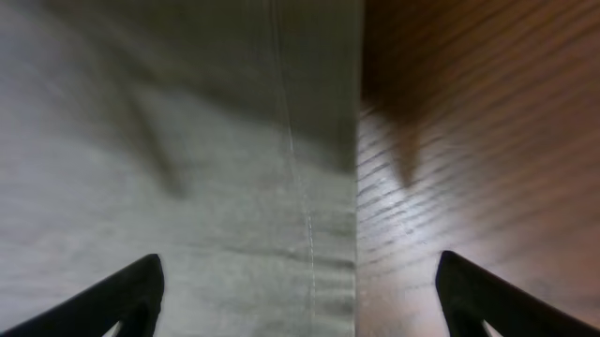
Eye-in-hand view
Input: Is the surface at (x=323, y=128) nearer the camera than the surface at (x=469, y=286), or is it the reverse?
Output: the surface at (x=469, y=286)
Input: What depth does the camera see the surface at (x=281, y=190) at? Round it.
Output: 11 centimetres
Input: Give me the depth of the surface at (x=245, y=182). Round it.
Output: 11 centimetres
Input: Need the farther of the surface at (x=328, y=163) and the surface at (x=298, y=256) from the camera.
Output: the surface at (x=298, y=256)
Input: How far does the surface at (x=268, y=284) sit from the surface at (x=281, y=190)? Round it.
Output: 5 centimetres
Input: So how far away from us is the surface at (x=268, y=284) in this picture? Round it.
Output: 14 centimetres
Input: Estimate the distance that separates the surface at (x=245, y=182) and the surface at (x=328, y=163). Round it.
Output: 3 centimetres
